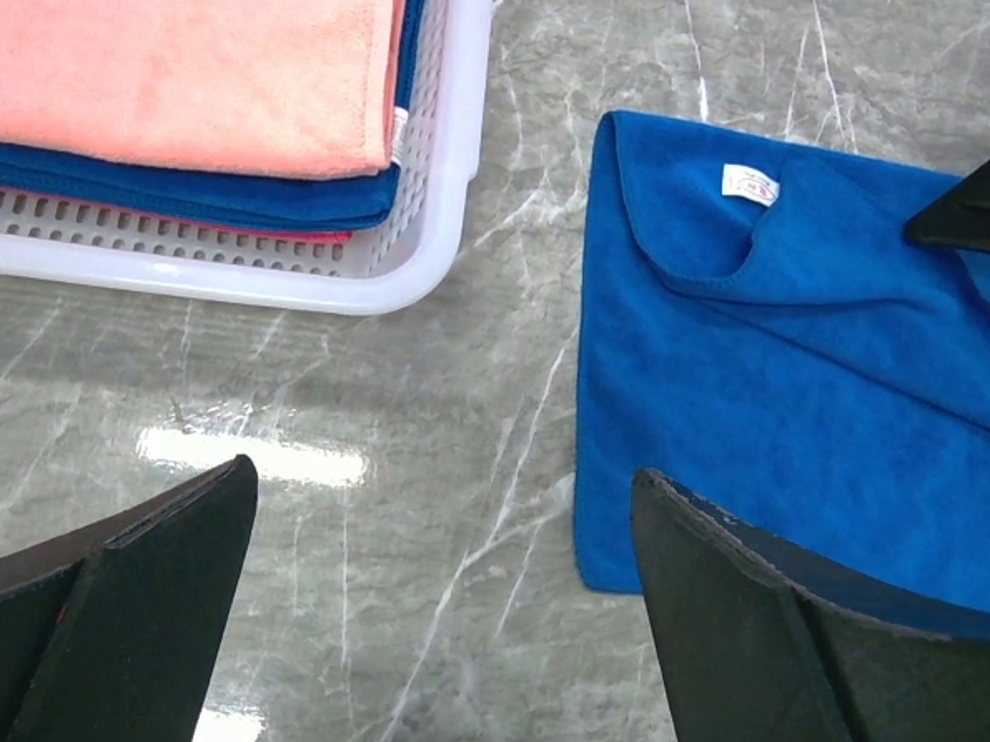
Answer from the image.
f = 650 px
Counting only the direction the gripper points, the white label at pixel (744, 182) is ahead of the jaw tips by 27.2 cm.
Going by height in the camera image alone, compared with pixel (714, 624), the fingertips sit higher.
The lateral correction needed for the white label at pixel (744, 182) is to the right.
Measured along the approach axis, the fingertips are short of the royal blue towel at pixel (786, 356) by 17.8 cm.
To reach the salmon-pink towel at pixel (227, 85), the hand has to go left.
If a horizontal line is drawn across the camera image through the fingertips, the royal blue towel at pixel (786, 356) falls above it.
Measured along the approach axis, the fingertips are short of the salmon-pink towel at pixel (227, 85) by 18.6 cm.
